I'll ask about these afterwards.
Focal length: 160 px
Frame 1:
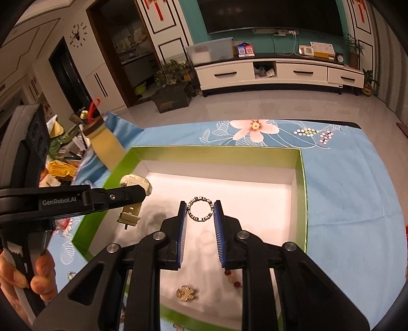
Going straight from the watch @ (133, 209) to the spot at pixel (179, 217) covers 76 mm.
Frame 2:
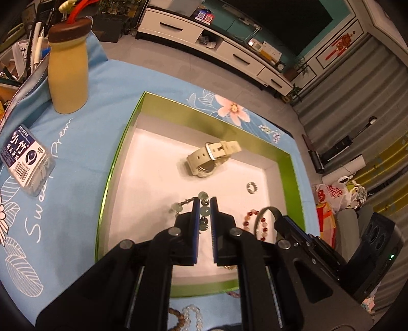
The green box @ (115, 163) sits 113 mm from the camera.
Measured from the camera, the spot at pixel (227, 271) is 182 mm away.
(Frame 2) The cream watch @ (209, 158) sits 191 mm from the camera.
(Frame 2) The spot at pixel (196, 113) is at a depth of 195 mm.
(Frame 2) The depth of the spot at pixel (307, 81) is 1871 mm.
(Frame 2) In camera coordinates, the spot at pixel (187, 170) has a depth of 229 mm.
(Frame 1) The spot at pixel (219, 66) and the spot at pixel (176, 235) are 1641 mm apart.
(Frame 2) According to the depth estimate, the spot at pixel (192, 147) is 252 mm from the camera.
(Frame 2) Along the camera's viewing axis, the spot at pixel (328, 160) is 1629 mm out.
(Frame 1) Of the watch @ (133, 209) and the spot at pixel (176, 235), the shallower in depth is the spot at pixel (176, 235).
